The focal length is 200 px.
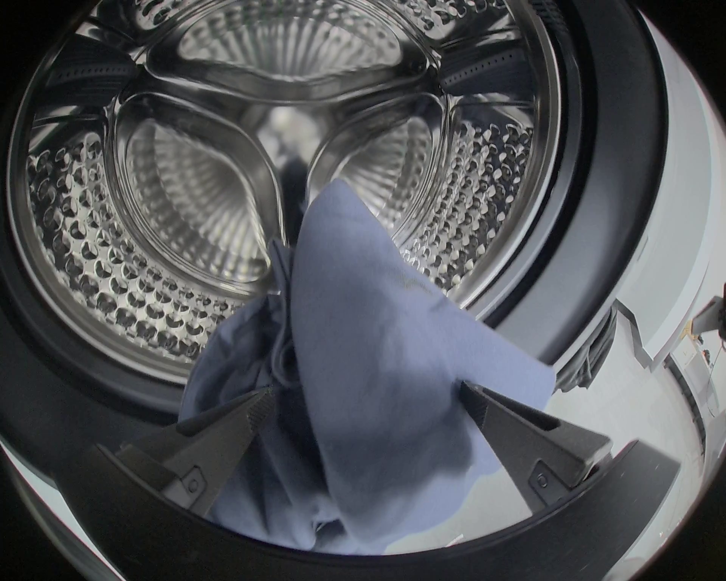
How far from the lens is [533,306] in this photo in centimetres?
10.8

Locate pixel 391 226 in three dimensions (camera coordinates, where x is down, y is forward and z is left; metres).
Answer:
(-0.114, 0.339, -0.052)

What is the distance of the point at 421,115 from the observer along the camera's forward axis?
22.5 cm

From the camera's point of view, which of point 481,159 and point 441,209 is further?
point 441,209

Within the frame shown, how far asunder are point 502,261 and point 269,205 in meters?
0.268

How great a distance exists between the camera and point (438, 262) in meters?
0.287

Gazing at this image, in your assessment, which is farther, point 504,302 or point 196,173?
point 196,173

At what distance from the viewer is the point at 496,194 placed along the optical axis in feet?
0.698

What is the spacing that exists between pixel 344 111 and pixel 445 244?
0.233 m

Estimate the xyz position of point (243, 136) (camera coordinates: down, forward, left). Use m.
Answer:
(-0.181, 0.173, 0.141)

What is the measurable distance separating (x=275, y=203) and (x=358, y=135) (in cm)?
14.2

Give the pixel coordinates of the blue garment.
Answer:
[377, 364]

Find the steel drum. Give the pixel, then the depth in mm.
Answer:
[196,189], 187 mm

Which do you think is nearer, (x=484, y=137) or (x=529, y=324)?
(x=529, y=324)

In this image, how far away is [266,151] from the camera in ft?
0.639

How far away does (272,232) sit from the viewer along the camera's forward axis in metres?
0.256

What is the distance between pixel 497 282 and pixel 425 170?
0.838 ft

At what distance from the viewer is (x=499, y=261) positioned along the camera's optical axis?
0.133 m

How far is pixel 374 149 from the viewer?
9.58 inches
